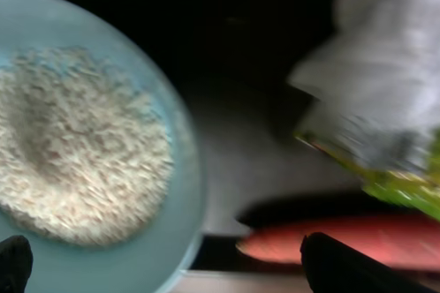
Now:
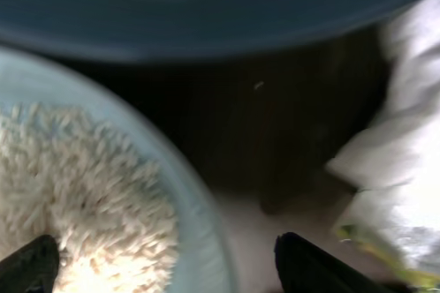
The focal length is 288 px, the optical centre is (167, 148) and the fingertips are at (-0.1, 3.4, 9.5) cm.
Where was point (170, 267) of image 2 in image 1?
[166, 180]
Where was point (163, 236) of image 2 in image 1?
[159, 154]
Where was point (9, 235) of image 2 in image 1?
[35, 154]
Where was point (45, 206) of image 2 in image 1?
[61, 131]
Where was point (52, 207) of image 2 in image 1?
[67, 132]
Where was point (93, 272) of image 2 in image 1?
[102, 183]
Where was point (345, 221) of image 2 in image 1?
[303, 131]
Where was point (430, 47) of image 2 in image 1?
out of view
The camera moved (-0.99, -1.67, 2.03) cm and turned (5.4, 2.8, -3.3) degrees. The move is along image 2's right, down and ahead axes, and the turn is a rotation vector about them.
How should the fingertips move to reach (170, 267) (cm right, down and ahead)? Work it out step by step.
Same point in image 1: (166, 180)
Lens distortion: small
Corrected for the turn = (166, 180) rotated by (-5.4, -2.8, 3.3) degrees = (149, 207)
Disparity in y = 207 - 267 = -60 px
Pixels from centre = 207 - 148 = 59 px
Depth = (focal length · move down - pixels from centre · move ahead) / disparity = (288 · (-1.67) - 59 · 2.03) / (-60) = (-480.96 - 119.77) / (-60) = -600.73 / (-60) = 10.0 cm
Right of the camera = (x - centre x) · depth / focal length = (170 - 167) · 10.0 / 288 = 0.1 cm
Down from the camera = (y - centre y) · depth / focal length = (267 - 148) · 10.0 / 288 = 4.1 cm
From the fingertips = (right, down, depth) - fingertips = (0.1, 4.1, 10.0) - (-0.1, 3.4, 9.5) = (0.2, 0.7, 0.5) cm
Would the fingertips close on that exact spot? yes
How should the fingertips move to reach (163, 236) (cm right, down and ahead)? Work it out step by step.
Same point in image 1: (159, 154)
Lens distortion: small
Corrected for the turn = (159, 154) rotated by (-5.4, -2.8, 3.3) degrees = (144, 180)
Disparity in y = 180 - 236 = -56 px
Pixels from centre = 180 - 148 = 32 px
Depth = (focal length · move down - pixels from centre · move ahead) / disparity = (288 · (-1.67) - 32 · 2.03) / (-56) = (-480.96 - 64.96) / (-56) = -545.92 / (-56) = 9.7 cm
Right of the camera = (x - centre x) · depth / focal length = (163 - 167) · 9.7 / 288 = -0.1 cm
Down from the camera = (y - centre y) · depth / focal length = (236 - 148) · 9.7 / 288 = 3.0 cm
From the fingertips = (right, down, depth) - fingertips = (-0.1, 3.0, 9.7) - (-0.1, 3.4, 9.5) = (0.0, -0.4, 0.2) cm
Would the fingertips close on that exact spot? yes
